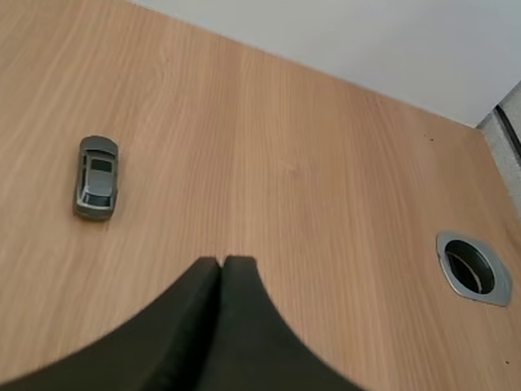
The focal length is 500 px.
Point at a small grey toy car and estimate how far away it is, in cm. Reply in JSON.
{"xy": [96, 186], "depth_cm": 32.4}
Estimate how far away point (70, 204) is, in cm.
33.1
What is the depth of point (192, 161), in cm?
40.2
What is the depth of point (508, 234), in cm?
52.8
